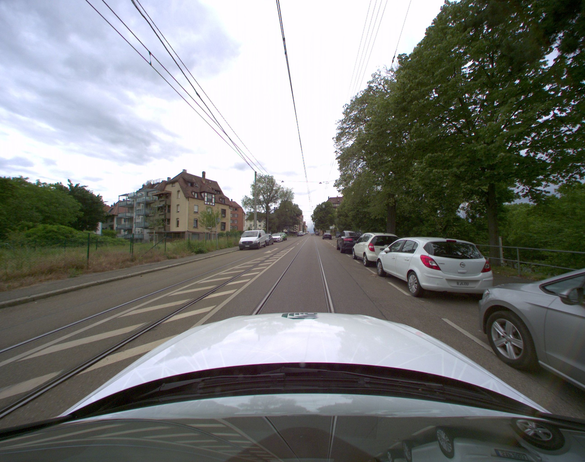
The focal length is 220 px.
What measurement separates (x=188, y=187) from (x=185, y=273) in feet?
150

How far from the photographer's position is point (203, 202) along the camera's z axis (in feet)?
161

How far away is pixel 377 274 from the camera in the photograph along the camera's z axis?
8071 mm

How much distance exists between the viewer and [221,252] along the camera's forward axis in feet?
57.9

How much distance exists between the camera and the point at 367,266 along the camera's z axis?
10133mm

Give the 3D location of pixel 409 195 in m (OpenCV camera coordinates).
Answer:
(5.59, -1.71, 10.89)

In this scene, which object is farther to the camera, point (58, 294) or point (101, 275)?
point (101, 275)

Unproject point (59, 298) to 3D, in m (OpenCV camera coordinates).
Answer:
(-5.95, 1.71, 5.49)

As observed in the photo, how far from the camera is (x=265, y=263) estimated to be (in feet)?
34.7

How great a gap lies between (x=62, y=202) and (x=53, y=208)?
2038 mm

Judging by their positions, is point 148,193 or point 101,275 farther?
point 148,193

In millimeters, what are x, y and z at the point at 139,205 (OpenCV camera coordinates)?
(-39978, -6057, 55637)

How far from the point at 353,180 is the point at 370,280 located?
11685mm

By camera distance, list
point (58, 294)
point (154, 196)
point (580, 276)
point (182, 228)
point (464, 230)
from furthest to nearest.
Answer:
point (154, 196) > point (182, 228) > point (464, 230) > point (58, 294) > point (580, 276)

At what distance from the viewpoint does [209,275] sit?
792cm

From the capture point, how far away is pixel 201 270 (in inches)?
347

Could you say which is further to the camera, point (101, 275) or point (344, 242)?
point (344, 242)

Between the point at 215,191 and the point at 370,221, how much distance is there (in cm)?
4170

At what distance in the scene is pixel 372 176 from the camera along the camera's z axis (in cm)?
1242

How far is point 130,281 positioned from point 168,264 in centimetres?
377

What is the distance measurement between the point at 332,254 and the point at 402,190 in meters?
6.12

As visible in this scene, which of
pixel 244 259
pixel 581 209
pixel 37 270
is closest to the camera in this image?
pixel 37 270

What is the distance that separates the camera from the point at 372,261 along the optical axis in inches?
403
